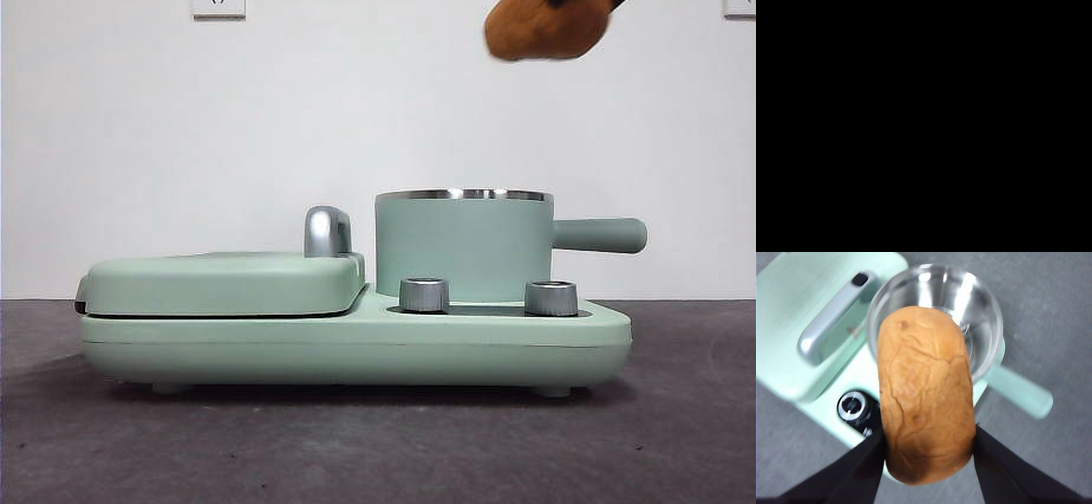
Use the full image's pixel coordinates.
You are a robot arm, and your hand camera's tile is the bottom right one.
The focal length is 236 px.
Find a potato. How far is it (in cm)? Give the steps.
Location: (927, 394)
Edges: (919, 306), (932, 482)
Size in the image = sqrt((932 - 919)^2 + (482 - 306)^2) = 176 px
Physical size: about 8.1 cm
Depth = focal length * physical size / size in the image = 236 * 8.1 / 176 = 10.9 cm
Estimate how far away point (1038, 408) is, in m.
0.273
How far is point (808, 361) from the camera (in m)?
0.289
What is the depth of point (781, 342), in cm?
30.7
